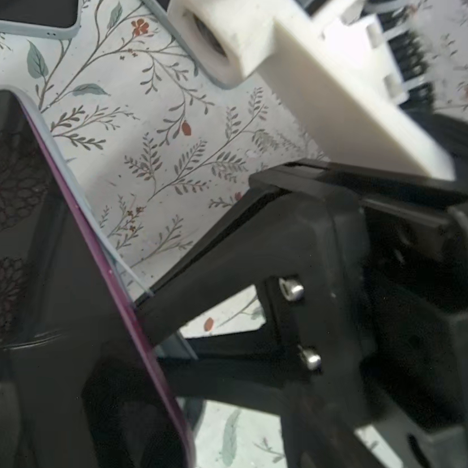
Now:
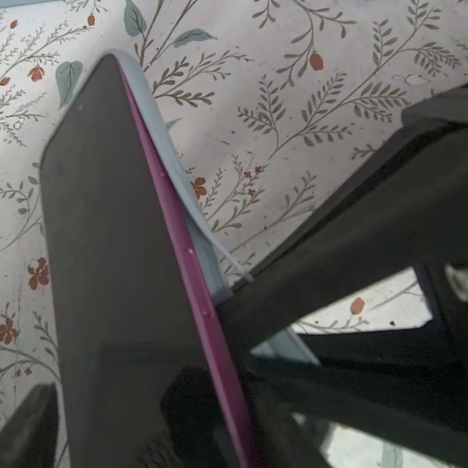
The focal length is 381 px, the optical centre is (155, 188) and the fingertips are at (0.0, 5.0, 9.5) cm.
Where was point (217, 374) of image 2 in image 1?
[145, 356]
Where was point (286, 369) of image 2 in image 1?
[175, 364]
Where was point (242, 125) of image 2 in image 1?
[128, 171]
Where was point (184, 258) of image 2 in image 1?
[106, 273]
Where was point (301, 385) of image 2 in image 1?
[185, 373]
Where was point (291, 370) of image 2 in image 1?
[178, 364]
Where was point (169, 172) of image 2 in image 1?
[78, 201]
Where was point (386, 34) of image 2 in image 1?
[234, 117]
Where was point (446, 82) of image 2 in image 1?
[271, 159]
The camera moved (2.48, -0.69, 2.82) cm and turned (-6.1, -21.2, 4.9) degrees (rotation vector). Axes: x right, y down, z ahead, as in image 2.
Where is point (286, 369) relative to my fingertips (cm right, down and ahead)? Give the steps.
Match in image 1: (175, 364)
Lens distortion: small
With the camera's turn undone = (175, 364) rotated by (6.1, 21.2, -4.9) degrees = (337, 323)
Parallax in x = 337 − 286 = 51 px
Pixels from centre = 337 − 155 = 182 px
Depth = (focal length × move right − pixels from centre × move ahead) ÷ parallax = (381 × 2.48 − 182 × 2.82) ÷ 51 = (944.88 − 513.24) ÷ 51 = 431.64 ÷ 51 = 8.5 cm
Right of the camera ≈ 2.9 cm
Down from the camera ≈ 3.8 cm
From the fingertips = (right, down, depth) − fingertips = (2.9, 3.8, 8.5) − (0.0, 5.0, 9.5) = (2.9, -1.2, -1.0) cm
Between the fingers? maybe
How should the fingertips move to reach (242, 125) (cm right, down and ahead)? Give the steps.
Match in image 1: (128, 171)
Lens distortion: small
With the camera's turn undone = (128, 171) rotated by (6.1, 21.2, -4.9) degrees = (270, 124)
Parallax in x = 270 − 242 = 28 px
Pixels from centre = 270 − 155 = 115 px
Depth = (focal length × move right − pixels from centre × move ahead) ÷ parallax = (381 × 2.48 − 115 × 2.82) ÷ 28 = (944.88 − 324.3) ÷ 28 = 620.58 ÷ 28 = 22.2 cm
Right of the camera ≈ 5.1 cm
Down from the camera ≈ -3.4 cm
From the fingertips = (right, down, depth) − fingertips = (5.1, -3.4, 22.2) − (0.0, 5.0, 9.5) = (5.1, -8.4, 12.7) cm
Between the fingers? no
